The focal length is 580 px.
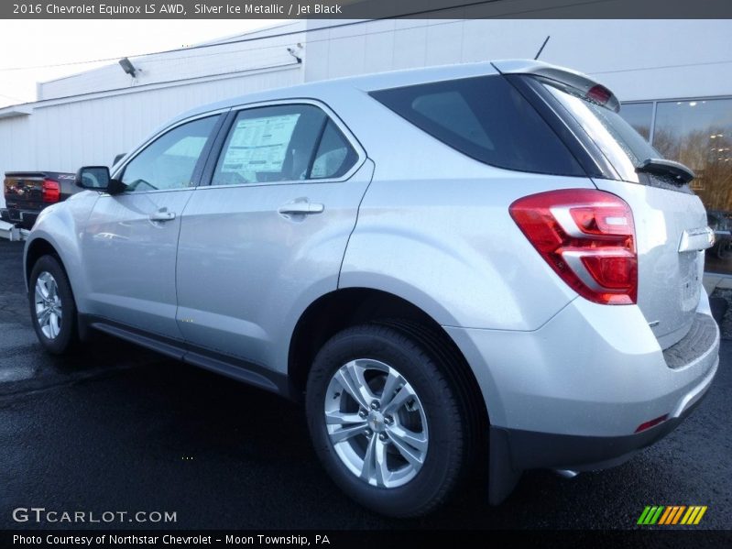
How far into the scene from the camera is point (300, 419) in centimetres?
341

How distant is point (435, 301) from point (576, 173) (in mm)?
659

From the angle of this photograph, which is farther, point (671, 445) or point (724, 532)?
point (671, 445)

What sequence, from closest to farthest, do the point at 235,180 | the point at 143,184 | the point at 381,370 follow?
1. the point at 381,370
2. the point at 235,180
3. the point at 143,184

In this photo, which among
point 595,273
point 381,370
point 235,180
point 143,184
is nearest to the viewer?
point 595,273

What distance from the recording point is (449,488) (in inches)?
84.0

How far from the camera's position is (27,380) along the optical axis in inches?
152

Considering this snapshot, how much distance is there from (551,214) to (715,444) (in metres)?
2.20

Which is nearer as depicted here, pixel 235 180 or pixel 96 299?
pixel 235 180

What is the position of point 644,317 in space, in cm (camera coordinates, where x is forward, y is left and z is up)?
(195, -94, -15)

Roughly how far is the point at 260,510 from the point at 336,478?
0.34m

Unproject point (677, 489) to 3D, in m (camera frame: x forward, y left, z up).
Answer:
(2.71, -1.46, -1.01)

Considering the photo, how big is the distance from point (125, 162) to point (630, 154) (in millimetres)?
3083

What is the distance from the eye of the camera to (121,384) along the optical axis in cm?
389

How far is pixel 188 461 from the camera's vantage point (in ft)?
9.26

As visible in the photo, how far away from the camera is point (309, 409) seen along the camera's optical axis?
2.55 metres

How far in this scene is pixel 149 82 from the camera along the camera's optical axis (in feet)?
59.9

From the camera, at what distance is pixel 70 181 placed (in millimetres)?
9331

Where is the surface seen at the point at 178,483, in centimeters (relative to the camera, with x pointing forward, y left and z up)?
(262, 85, -95)

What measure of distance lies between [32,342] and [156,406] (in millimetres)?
1997

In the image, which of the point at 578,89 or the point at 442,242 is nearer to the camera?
the point at 442,242

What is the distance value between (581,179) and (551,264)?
12.7 inches

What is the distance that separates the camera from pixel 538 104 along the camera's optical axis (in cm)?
215
